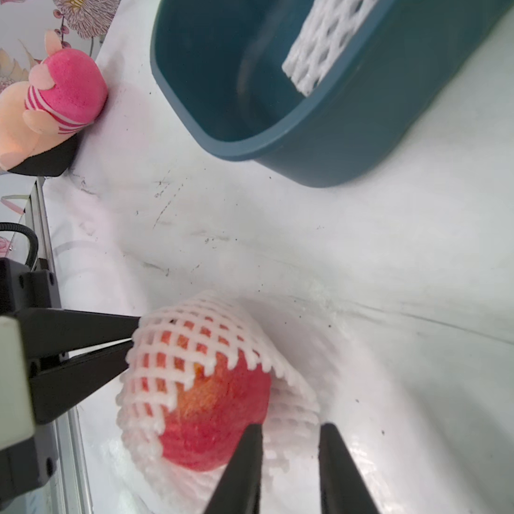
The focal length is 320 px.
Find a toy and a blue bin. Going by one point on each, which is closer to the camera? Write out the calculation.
Toy: pixel (41, 110), depth ≈ 37.9 cm
Blue bin: pixel (222, 41), depth ≈ 20.5 cm
Comparison: 20.5 < 37.9
Closer: blue bin
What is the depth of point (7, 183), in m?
0.58
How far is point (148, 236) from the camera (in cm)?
27.8
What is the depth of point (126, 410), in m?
0.12
